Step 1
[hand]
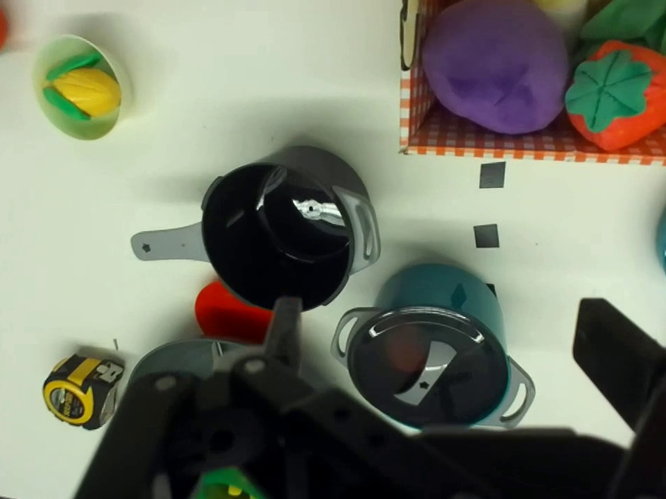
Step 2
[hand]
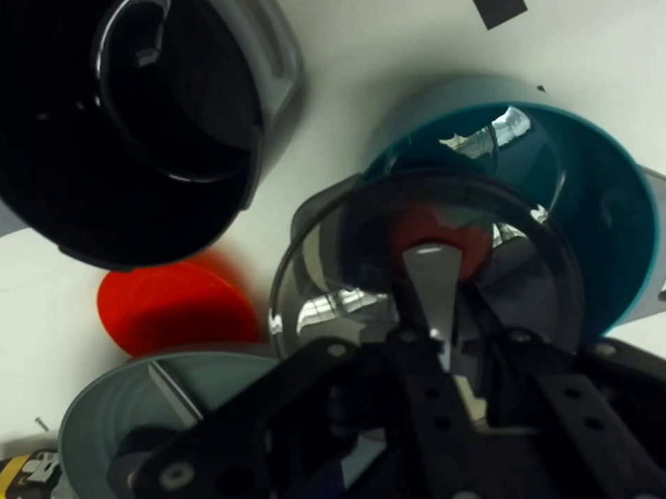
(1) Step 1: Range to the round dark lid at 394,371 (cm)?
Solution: 37.0
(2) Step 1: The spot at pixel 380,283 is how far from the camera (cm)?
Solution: 44.2
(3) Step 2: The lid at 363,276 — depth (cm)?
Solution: 17.5
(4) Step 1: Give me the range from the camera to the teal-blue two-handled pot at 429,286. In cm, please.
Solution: 37.3
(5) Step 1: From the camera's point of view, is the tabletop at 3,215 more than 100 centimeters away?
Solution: no
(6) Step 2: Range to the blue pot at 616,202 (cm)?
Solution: 19.9
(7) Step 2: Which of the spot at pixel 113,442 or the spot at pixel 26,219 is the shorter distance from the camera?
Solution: spot at pixel 26,219
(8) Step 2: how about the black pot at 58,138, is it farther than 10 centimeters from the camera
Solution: yes
